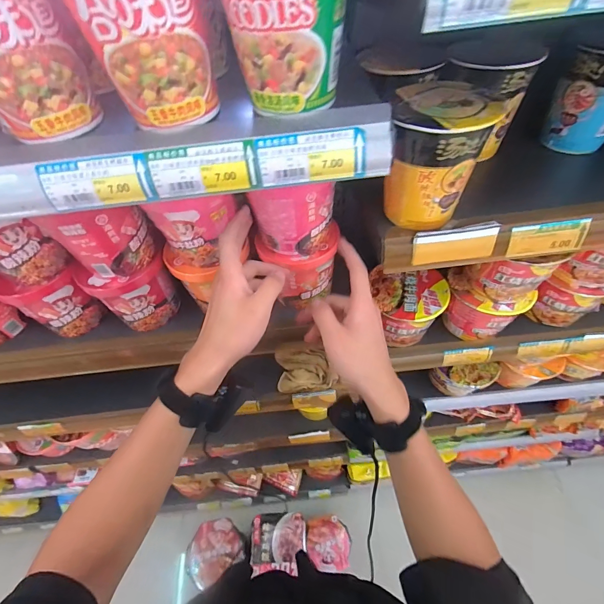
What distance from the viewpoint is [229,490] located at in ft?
4.233

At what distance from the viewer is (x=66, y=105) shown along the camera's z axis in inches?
11.11

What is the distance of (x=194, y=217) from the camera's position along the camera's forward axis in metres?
0.353

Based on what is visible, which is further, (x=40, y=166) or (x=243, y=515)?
(x=243, y=515)

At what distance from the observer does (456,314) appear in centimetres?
56.0

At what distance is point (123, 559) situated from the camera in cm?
31.3

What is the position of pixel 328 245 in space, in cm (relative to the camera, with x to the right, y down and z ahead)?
(3.5, -7.3, 42.6)

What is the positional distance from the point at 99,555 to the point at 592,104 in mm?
712

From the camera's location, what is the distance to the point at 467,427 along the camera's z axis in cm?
97.9

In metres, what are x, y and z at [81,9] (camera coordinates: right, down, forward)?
(-0.148, -0.196, 0.221)

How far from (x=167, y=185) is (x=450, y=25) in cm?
23.3

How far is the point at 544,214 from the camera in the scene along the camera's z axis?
0.364 meters

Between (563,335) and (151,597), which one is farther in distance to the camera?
(151,597)

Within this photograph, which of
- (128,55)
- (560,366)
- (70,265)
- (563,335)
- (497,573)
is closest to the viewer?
(128,55)

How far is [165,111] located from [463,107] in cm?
26.0

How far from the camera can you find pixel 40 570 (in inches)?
10.91

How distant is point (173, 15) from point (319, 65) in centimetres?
10.9

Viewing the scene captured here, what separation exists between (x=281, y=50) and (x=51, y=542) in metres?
0.449

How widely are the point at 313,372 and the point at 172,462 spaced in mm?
381

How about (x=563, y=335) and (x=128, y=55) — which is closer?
(x=128, y=55)

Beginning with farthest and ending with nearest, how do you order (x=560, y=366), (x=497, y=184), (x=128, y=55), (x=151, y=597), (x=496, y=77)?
(x=151, y=597) → (x=560, y=366) → (x=497, y=184) → (x=496, y=77) → (x=128, y=55)

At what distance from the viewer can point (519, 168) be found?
505 mm

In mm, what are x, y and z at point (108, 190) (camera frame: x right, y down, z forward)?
(-163, -94, 277)
